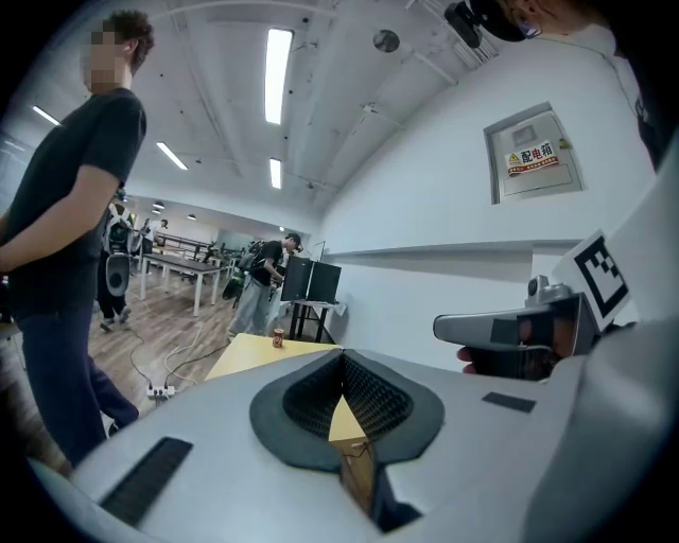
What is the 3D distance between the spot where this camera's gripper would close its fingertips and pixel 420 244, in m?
1.100

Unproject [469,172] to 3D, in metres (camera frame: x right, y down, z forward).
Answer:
(0.774, -0.592, 0.723)

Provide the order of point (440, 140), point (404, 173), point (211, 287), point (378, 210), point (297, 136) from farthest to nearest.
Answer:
point (211, 287), point (297, 136), point (378, 210), point (404, 173), point (440, 140)

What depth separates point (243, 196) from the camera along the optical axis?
4176mm

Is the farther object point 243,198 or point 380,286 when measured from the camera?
point 243,198

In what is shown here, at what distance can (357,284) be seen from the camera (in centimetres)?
215.1

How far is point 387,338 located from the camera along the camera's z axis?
1.351 meters

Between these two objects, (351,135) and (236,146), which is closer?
(351,135)

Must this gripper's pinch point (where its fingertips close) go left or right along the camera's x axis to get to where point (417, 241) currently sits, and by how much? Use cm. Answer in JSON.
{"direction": "right", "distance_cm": 53.8}

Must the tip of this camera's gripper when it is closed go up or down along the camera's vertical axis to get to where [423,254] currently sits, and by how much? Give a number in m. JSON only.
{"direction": "up", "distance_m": 0.182}

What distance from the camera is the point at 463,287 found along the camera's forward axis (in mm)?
834

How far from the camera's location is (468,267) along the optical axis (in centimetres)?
82.4

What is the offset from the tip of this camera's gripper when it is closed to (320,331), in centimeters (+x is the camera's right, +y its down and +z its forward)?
(-30.2, 84.3, 213.3)

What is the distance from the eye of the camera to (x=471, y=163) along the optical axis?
70.5cm

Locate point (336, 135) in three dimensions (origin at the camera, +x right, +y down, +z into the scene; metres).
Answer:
(-0.070, -2.221, 2.172)

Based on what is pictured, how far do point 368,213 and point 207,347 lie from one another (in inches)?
97.84

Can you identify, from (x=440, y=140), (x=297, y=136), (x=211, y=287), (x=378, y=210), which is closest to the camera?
(x=440, y=140)

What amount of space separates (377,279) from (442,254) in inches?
32.14

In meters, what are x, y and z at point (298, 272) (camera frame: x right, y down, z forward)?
(-0.446, 0.019, 1.651)

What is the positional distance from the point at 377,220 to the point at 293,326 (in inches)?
67.66

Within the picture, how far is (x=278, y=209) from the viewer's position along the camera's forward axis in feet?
15.027

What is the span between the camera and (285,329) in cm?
256.9

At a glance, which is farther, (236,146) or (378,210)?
(236,146)

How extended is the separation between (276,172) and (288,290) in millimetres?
2633

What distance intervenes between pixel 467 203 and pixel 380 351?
137.5cm

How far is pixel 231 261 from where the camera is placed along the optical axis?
4909mm

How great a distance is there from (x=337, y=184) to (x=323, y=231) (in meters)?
1.326
